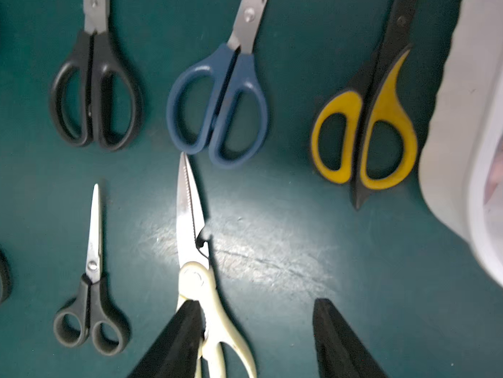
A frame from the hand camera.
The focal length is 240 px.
[request] Which of the yellow-and-black scissors located at [366, 102] or the blue scissors located at [227, 66] would come nearer the other if slid rightward in the camera's view?
[a] the blue scissors
[b] the yellow-and-black scissors
[reply] a
[request] Reading the image from right to left, which do you come to first, the yellow-and-black scissors located at [366, 102] or the black-handled scissors located at [93, 58]?
[a] the black-handled scissors
[b] the yellow-and-black scissors
[reply] b
[request] To swap the places of the black-handled scissors located at [93, 58] and the blue scissors located at [227, 66], which way in the image must the blue scissors located at [227, 66] move, right or left?
[a] right
[b] left
[reply] b
